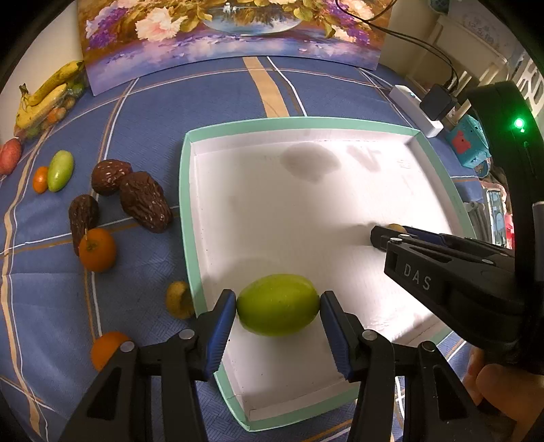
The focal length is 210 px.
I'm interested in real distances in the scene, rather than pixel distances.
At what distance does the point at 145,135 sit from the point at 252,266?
185 mm

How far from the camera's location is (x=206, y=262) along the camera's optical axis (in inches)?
5.71

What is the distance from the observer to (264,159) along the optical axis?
182 millimetres

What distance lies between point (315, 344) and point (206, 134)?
19.1cm

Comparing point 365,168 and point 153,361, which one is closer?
point 153,361

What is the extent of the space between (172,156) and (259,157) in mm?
85

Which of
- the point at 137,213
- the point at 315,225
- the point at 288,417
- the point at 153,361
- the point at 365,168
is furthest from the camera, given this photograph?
the point at 365,168

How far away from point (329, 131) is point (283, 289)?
16.9cm

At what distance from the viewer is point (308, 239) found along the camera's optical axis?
0.533 ft

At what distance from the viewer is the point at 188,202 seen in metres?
0.135

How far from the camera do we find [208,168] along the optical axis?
171 mm

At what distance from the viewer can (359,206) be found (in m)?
0.180

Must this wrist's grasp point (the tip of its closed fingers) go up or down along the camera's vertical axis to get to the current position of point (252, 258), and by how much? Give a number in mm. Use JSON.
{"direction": "up", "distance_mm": 20}

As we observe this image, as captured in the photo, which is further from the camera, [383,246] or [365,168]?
[365,168]

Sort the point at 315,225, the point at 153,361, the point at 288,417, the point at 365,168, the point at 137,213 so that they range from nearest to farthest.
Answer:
1. the point at 153,361
2. the point at 288,417
3. the point at 137,213
4. the point at 315,225
5. the point at 365,168

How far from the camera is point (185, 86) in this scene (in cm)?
20.9

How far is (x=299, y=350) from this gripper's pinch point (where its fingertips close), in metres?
0.050

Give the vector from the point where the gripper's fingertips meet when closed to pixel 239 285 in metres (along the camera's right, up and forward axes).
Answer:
(-0.025, 0.001, 0.014)

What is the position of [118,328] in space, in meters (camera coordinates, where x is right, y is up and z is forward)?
(-0.124, -0.072, 0.120)

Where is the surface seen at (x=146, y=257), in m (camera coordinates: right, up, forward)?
(-0.102, -0.015, 0.142)

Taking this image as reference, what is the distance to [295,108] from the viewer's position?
21.0cm

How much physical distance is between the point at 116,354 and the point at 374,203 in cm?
22.0

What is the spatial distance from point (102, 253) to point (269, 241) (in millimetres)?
132

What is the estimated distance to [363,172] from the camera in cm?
19.5

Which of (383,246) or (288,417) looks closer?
(288,417)

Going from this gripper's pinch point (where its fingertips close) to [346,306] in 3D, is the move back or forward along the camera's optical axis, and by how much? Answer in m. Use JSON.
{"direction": "forward", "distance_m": 0.019}

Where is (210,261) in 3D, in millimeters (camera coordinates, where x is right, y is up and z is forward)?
(-47, -17, 147)
